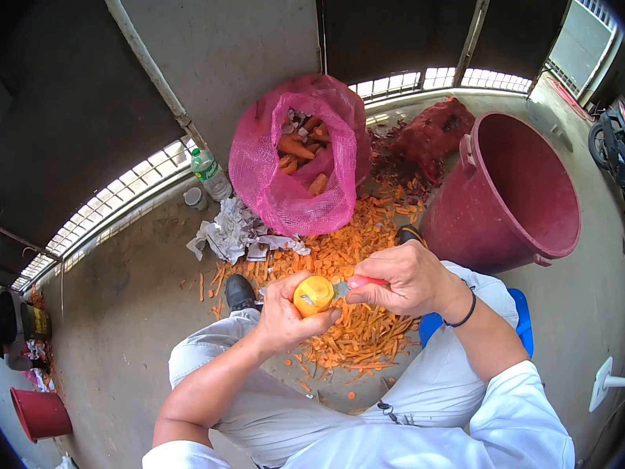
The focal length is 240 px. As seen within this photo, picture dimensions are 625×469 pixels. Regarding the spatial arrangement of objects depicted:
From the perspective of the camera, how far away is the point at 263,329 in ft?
0.910

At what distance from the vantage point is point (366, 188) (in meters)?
1.000

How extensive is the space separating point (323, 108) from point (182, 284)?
87.1 centimetres

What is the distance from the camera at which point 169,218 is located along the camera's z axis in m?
1.021

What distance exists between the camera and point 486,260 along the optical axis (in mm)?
546

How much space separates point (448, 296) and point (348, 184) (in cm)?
43.0

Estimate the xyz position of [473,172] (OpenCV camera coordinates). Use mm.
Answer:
(374, -146, 457)

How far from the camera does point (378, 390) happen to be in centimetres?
73.2

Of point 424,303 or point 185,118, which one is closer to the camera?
point 424,303

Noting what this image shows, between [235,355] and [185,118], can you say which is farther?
[185,118]

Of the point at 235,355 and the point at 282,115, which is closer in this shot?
the point at 235,355

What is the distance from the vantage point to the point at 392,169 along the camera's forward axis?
3.336 feet

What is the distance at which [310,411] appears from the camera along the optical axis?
1.238 ft

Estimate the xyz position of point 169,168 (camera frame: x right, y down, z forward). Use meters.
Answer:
(-0.772, -0.355, 1.095)

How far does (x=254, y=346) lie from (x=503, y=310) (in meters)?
0.425

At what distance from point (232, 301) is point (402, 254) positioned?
71.8cm

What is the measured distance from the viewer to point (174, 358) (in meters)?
0.339

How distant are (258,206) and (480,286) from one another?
51.8cm

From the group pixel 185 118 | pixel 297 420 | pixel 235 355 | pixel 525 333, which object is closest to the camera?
pixel 235 355

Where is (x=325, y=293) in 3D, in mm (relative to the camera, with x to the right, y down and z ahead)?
(14, 63, 253)

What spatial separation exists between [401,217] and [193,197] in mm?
887

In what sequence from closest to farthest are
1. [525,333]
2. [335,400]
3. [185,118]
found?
[525,333], [335,400], [185,118]

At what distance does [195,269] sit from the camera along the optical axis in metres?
0.923
